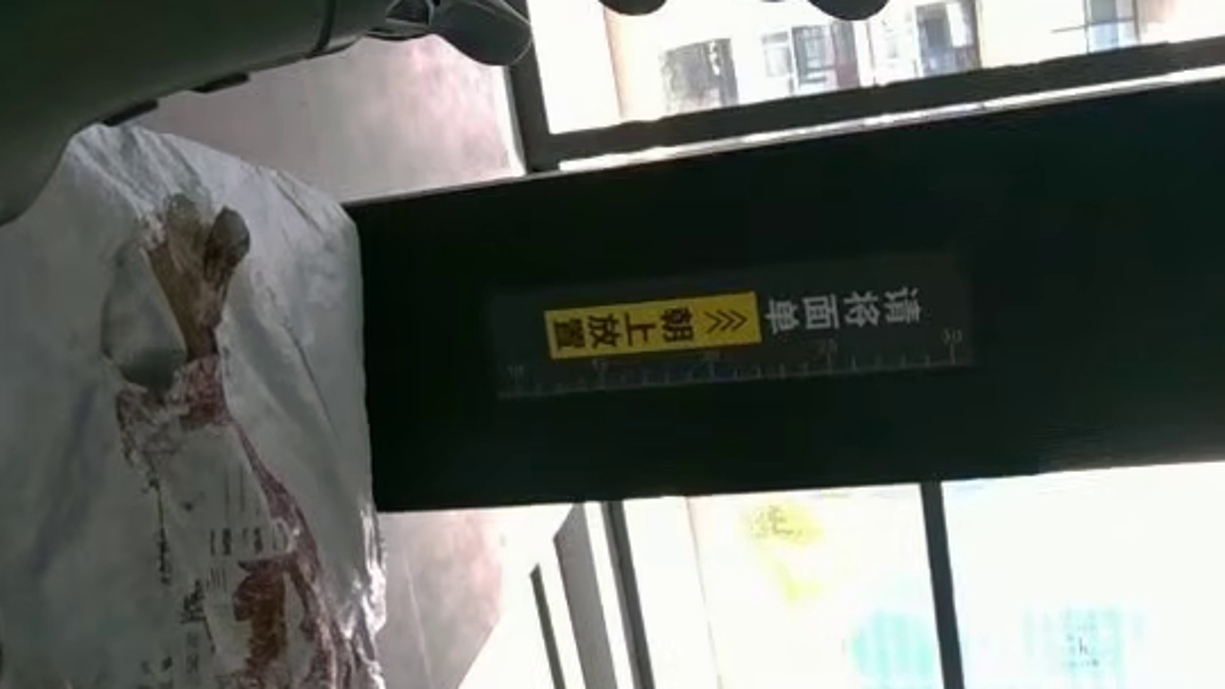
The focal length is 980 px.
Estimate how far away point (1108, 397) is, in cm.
33.9
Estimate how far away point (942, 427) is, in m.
0.355
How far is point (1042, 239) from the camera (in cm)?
33.7
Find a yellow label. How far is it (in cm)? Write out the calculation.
Pixel: (697, 322)
Edge pixels: (547, 337), (759, 318)
Size in pixels = √((759 − 547)² + (337 − 318)²) = 213 px
Real size ≈ 8.3 cm
Depth = focal length × real size / size in pixels = 980 × 8.3 / 213 = 38.2 cm
